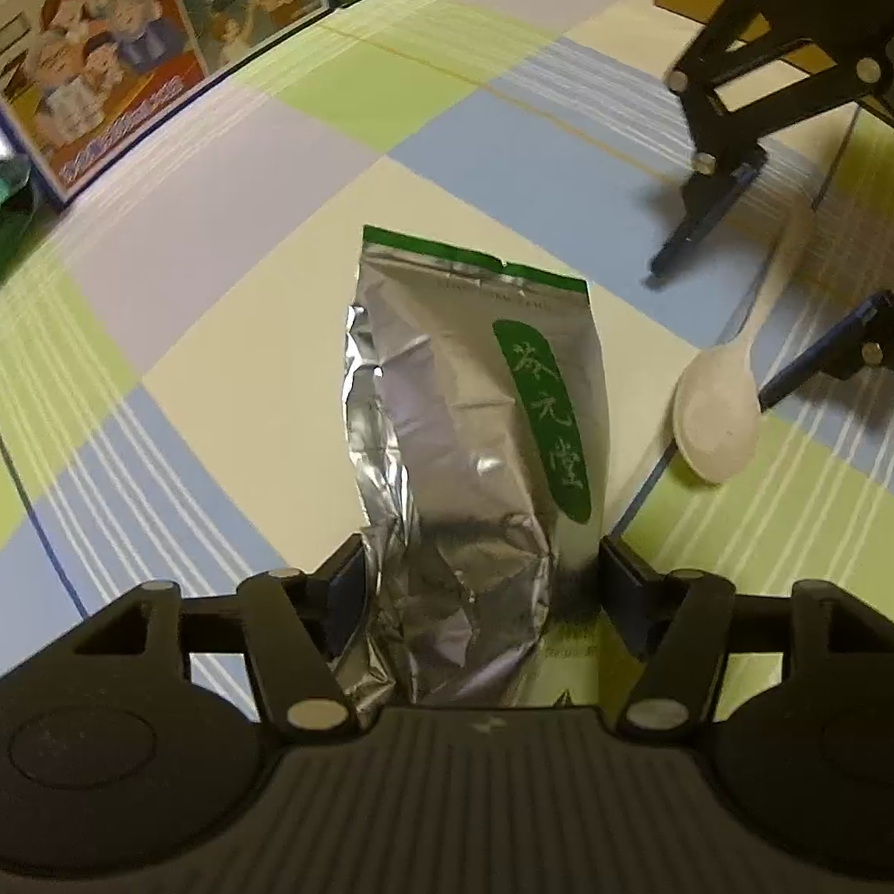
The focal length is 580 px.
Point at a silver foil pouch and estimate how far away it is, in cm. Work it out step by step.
Pixel: (460, 462)
Endpoints: (354, 469), (605, 474)
Apparent size = √((605 − 354)² + (474 − 469)²) = 251 px
Real size ≈ 6.1 cm
Distance = focal length × real size / apparent size = 580 × 6.1 / 251 = 14.1 cm
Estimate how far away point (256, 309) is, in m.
0.21
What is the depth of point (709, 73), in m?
0.15
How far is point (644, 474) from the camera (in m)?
0.18
